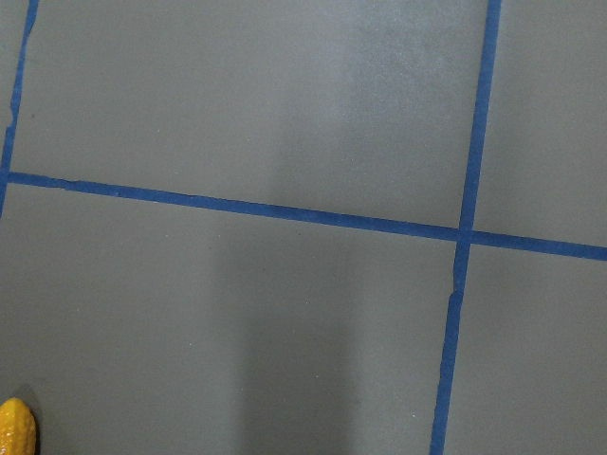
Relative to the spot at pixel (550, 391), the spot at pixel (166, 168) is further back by 50 millimeters.
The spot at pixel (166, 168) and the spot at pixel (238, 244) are 90 millimeters apart.
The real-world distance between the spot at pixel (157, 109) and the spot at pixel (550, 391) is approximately 380 millimeters.
